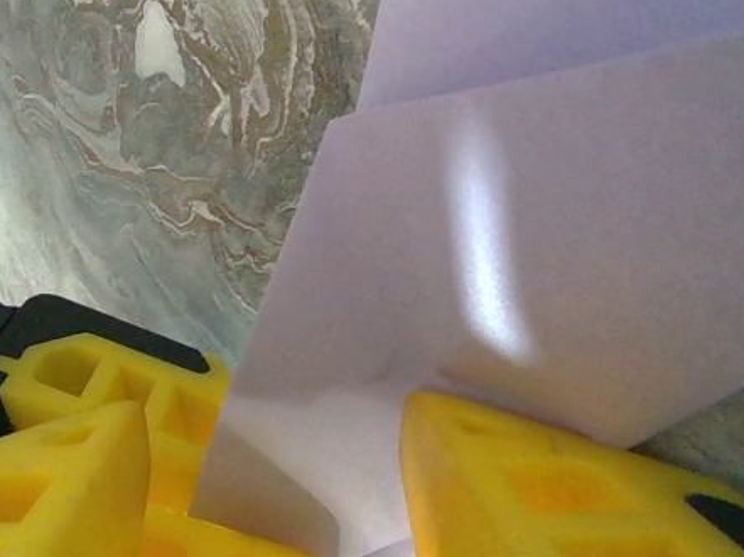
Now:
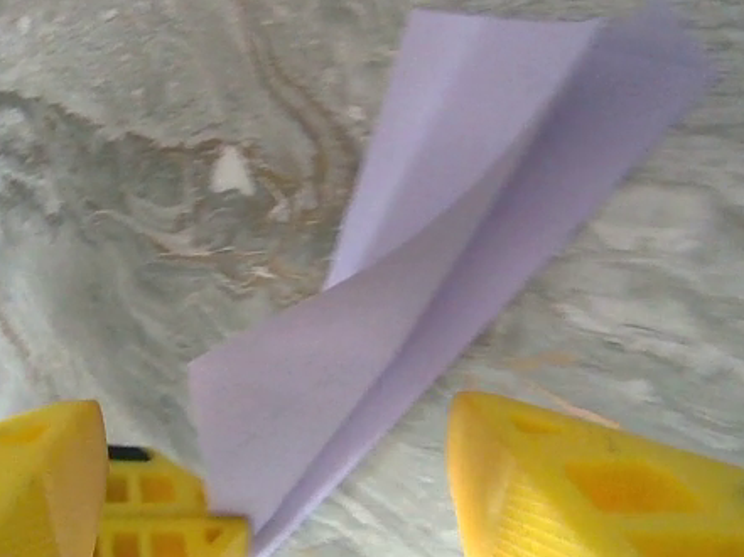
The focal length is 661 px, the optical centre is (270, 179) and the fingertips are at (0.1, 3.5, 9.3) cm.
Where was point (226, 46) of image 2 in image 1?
out of view
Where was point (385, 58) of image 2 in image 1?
out of view
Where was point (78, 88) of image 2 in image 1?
out of view
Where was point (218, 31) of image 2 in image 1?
out of view
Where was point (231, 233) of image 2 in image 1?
[164, 144]
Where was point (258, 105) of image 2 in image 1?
out of view
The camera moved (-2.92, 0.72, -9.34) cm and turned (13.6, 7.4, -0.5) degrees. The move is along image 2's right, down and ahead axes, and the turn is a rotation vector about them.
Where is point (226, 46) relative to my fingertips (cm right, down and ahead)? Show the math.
In image 1: out of view, so can't triangulate
Estimated depth ≈ 23.6 cm
Right of the camera = (x - centre x) * depth / focal length = (226 - 270) * 23.6 / 661 = -1.6 cm
Down from the camera = (y - centre y) * depth / focal length = (46 - 179) * 23.6 / 661 = -4.7 cm
From the fingertips = (right, down, depth) - fingertips = (-1.6, -4.7, 23.6) - (0.1, 3.5, 9.3) = (-1.7, -8.2, 14.3) cm
Would the fingertips close on that exact spot? no
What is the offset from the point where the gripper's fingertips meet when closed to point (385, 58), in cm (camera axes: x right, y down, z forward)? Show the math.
In image 1: out of view, so can't triangulate
Estimated depth ≈ 18.9 cm
Right of the camera = (x - centre x) * depth / focal length = (385 - 270) * 18.9 / 661 = 3.3 cm
Down from the camera = (y - centre y) * depth / focal length = (58 - 179) * 18.9 / 661 = -3.5 cm
From the fingertips = (right, down, depth) - fingertips = (3.3, -3.5, 18.9) - (0.1, 3.5, 9.3) = (3.2, -7.0, 9.6) cm
Would the fingertips close on that exact spot? no
